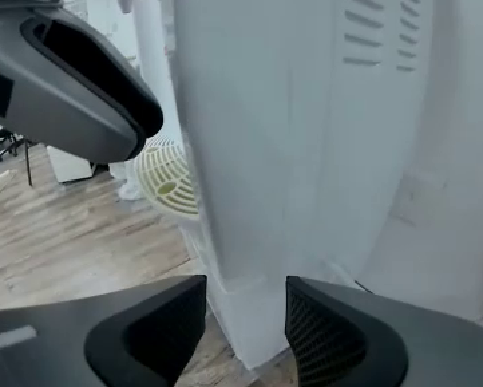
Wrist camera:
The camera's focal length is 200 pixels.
Operator: Camera distance of the surface at (98,189)?
a: 1.046 m
b: 2.125 m
Robot: a
Operator: Camera-to-white fan located at (169,173) range?
a: 0.095 m
b: 0.021 m
c: 0.202 m
d: 0.045 m
Robot: c
Operator: Taking depth into account, what's the distance between the surface at (98,189) and the white fan located at (169,173)?
a: 0.591 m
b: 1.138 m
c: 0.307 m
d: 0.159 m
Robot: b
Operator: Order the surface at (327,335) and the surface at (102,248) by distance to the camera: which is closest?
a: the surface at (102,248)
b: the surface at (327,335)
Robot: b
Operator: Which object has the greater depth, the surface at (111,170) or the surface at (153,103)?
a: the surface at (111,170)
b: the surface at (153,103)
Robot: a
Operator: Which sits in front relative to the camera, the surface at (73,282) or the surface at (108,183)?
a: the surface at (108,183)
b: the surface at (73,282)
Robot: b
Operator: If you measured straight from the surface at (108,183) to the surface at (102,248) with a ruler, what would you get?
a: 0.815 m
b: 0.564 m
c: 1.178 m
Robot: b
